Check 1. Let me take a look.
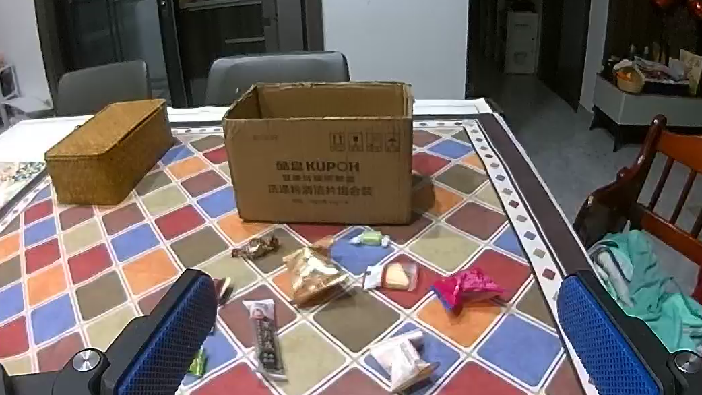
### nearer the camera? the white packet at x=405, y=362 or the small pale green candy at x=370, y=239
The white packet.

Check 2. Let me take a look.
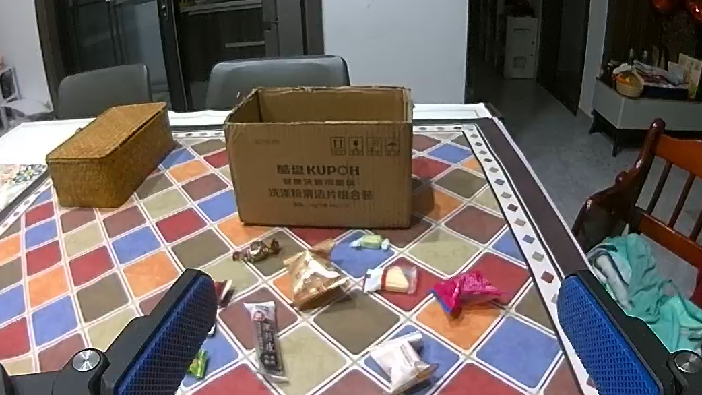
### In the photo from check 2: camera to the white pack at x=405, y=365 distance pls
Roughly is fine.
308 mm.

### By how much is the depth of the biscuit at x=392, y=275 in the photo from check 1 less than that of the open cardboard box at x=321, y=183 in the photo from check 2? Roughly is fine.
70 mm.

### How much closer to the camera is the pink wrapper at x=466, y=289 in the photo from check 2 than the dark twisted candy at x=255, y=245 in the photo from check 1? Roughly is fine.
76 mm.

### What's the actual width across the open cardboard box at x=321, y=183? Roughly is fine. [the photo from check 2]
225 mm.

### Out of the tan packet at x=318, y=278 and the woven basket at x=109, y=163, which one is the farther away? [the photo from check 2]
The woven basket.

